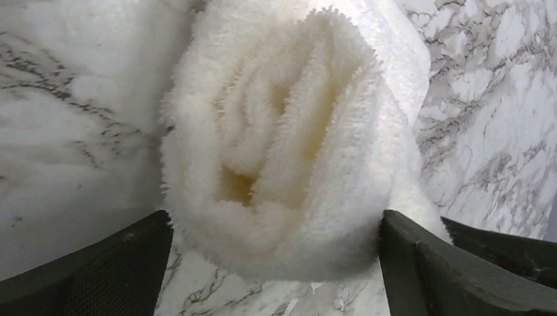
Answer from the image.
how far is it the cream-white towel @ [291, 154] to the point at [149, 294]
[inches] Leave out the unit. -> 2.4
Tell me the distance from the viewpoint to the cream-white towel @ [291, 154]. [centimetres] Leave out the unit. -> 12.0
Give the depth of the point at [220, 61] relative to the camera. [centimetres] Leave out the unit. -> 13.3
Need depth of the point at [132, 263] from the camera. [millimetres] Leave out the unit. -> 112
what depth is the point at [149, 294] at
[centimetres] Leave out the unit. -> 12.5
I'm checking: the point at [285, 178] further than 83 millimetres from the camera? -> Yes.
